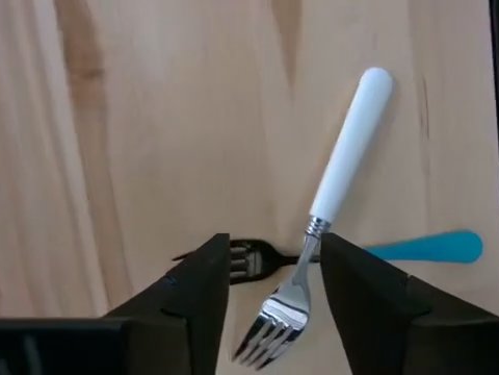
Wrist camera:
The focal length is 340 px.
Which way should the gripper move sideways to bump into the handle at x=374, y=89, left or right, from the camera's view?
right
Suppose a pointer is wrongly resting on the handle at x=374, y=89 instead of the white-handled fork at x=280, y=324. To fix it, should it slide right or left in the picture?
left
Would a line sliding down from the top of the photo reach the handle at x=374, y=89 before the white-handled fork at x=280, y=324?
yes
